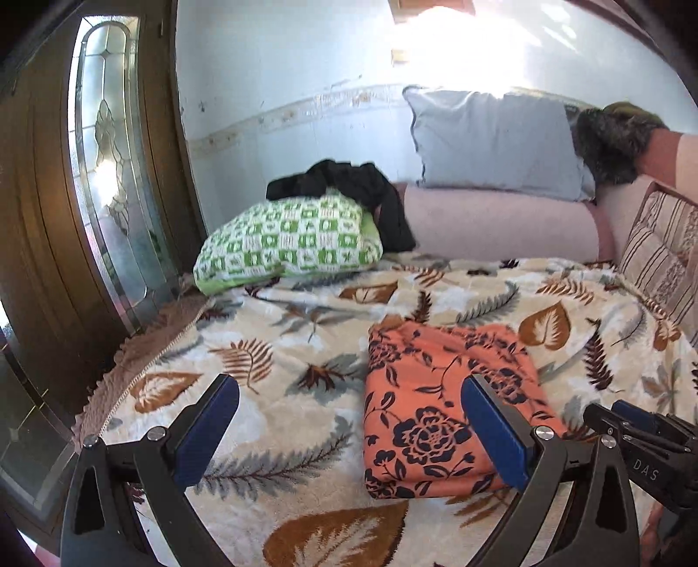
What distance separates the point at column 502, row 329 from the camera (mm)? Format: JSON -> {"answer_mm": 400}
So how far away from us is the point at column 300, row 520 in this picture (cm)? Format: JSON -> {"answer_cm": 21.2}
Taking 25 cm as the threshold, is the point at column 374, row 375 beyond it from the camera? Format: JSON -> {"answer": true}
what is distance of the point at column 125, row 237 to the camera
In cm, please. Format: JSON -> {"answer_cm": 74.7}
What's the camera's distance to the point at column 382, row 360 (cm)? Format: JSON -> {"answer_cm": 35.2}
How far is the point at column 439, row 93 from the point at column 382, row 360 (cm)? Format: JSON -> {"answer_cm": 84.1}
